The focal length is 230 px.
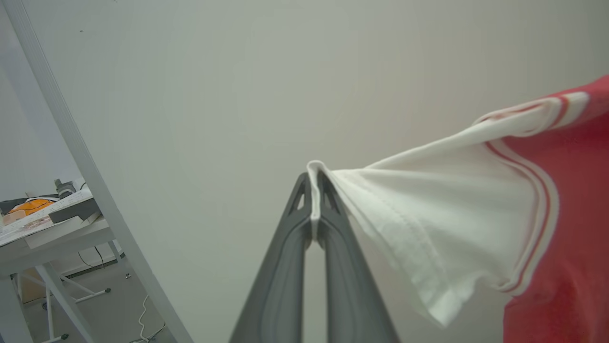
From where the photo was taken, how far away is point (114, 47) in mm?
248

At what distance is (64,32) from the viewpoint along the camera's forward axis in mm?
238

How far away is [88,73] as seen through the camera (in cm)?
25.4

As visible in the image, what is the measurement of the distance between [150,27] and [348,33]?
24.2 cm

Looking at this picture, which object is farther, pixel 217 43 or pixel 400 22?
pixel 400 22

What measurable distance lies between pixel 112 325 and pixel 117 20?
5.396 ft

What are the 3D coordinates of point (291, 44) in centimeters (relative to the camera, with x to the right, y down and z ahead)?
(-1.5, -15.3, 29.9)

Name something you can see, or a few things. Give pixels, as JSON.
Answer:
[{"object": "slanted grey frame post", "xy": [81, 157]}, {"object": "cluttered table", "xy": [43, 218]}, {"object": "garment", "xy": [561, 200]}, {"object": "pale wall", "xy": [237, 95]}]

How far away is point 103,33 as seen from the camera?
246mm

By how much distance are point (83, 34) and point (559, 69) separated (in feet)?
2.108

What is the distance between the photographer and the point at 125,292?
4.874ft

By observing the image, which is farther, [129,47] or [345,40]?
[345,40]

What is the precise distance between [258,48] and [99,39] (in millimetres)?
174

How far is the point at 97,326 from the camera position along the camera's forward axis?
1.220 metres

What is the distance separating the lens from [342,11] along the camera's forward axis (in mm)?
305

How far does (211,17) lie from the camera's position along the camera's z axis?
27.0cm

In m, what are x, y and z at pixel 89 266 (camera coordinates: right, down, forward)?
(-1.787, 0.863, 1.856)
